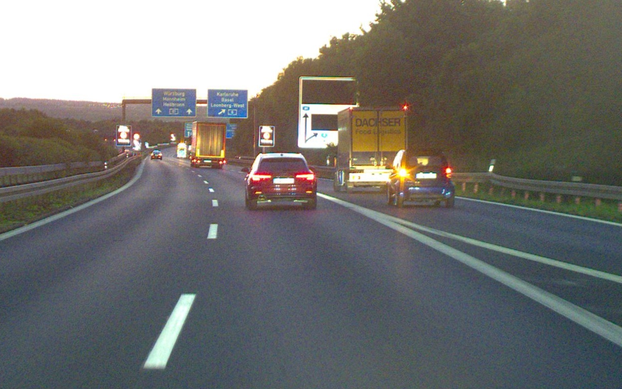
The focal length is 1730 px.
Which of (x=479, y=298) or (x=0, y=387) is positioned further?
(x=479, y=298)

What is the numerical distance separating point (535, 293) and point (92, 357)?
7005 mm

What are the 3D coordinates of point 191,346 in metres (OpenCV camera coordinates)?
(-0.94, 1.18, 13.56)

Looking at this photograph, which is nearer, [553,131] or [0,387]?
[0,387]

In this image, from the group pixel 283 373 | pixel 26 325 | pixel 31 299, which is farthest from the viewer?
pixel 31 299

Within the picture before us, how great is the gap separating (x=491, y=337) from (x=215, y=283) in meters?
6.27

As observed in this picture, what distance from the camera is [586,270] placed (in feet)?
72.1

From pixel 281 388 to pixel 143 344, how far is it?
8.59ft

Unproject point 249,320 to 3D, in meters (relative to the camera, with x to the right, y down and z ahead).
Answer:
(-0.55, 1.13, 15.59)

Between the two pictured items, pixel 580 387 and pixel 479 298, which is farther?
pixel 479 298

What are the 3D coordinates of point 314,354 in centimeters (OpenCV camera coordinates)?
(3, 119, 1300)

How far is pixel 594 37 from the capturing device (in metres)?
79.8

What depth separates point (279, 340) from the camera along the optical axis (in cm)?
1396

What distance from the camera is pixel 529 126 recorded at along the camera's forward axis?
7953 cm

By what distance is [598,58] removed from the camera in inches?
3114

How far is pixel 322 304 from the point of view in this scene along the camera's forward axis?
17263 millimetres

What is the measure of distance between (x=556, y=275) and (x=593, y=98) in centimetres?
5838

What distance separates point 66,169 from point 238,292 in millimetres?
33538

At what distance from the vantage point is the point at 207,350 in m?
13.3

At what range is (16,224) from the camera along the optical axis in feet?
111

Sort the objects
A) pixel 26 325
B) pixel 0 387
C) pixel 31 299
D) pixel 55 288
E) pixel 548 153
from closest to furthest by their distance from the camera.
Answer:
pixel 0 387, pixel 26 325, pixel 31 299, pixel 55 288, pixel 548 153

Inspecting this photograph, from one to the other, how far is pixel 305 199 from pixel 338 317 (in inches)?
1069

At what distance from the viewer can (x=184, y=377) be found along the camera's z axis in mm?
11589
